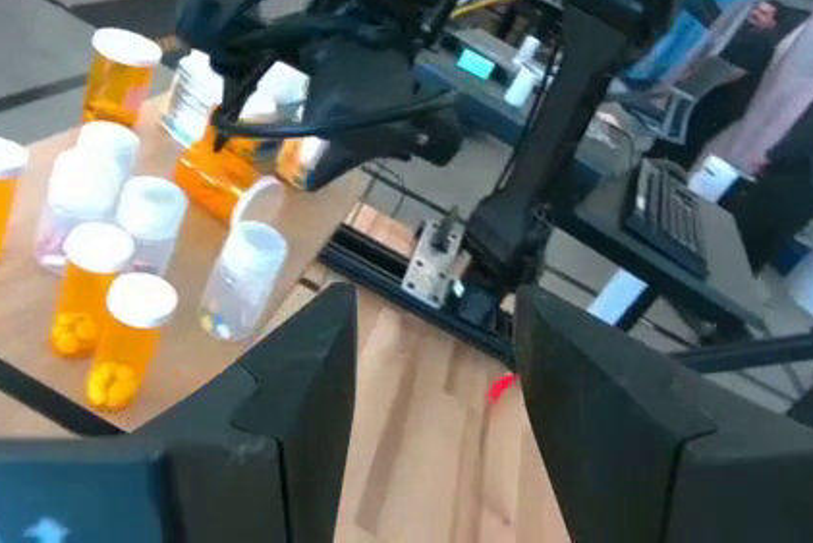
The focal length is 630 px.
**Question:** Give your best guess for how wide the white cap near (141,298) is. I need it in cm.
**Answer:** 2.7

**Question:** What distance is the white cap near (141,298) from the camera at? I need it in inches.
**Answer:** 10.0

